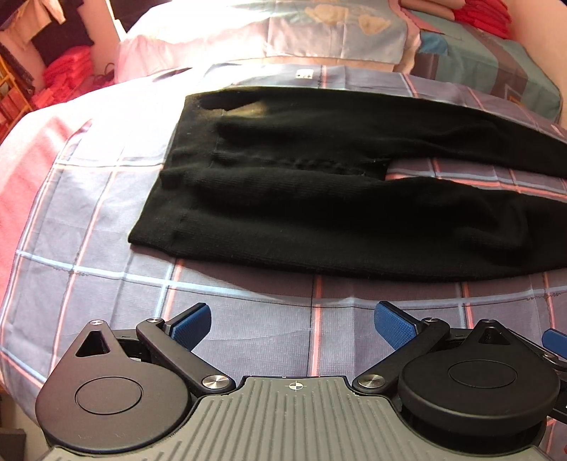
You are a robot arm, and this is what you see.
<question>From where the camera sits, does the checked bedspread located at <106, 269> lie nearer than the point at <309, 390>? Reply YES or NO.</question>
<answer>NO</answer>
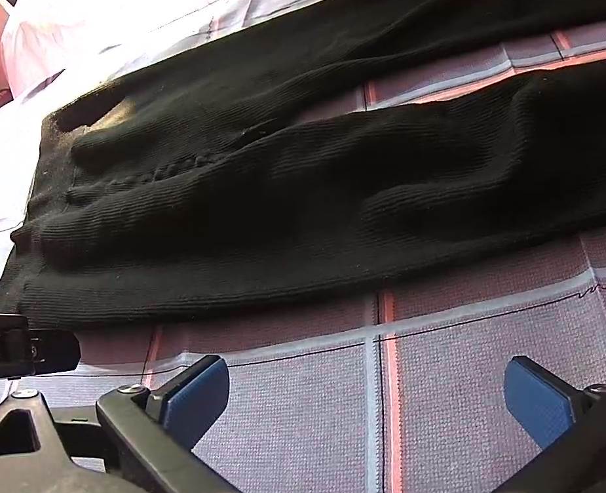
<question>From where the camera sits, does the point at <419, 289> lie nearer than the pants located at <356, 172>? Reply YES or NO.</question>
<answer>YES</answer>
